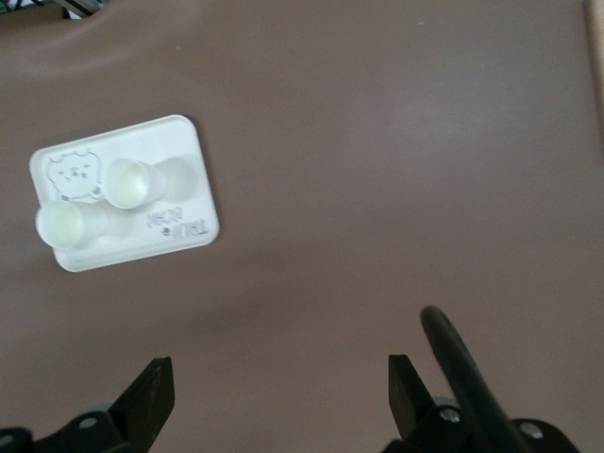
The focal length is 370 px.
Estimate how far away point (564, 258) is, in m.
0.567
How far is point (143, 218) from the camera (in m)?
0.632
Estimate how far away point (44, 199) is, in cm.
65.1
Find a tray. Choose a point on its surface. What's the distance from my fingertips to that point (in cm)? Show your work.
Where the fingertips would meet: at (280, 360), depth ≈ 16.4 cm
Tray: at (190, 160), depth ≈ 60.9 cm
Ahead = object depth − fingertip depth = 60.9 − 16.4 = 44.5 cm
Right of the fingertips ≈ -18.0 cm
Down from the fingertips ≈ -17.2 cm
Straight-line distance = √(ahead² + right² + down²) = √(44.5² + (-18.0)² + (-17.2)²) = 51.0 cm
